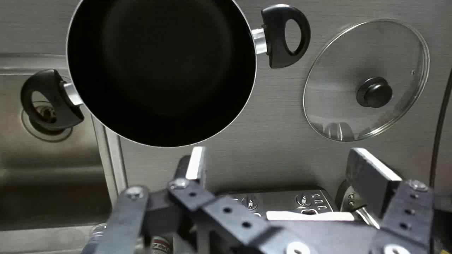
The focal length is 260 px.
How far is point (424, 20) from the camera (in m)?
0.46
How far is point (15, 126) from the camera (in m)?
0.64
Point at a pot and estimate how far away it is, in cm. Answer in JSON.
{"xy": [160, 54], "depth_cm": 42.6}
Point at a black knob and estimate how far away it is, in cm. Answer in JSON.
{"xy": [374, 94], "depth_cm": 48.0}
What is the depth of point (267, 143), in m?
0.56
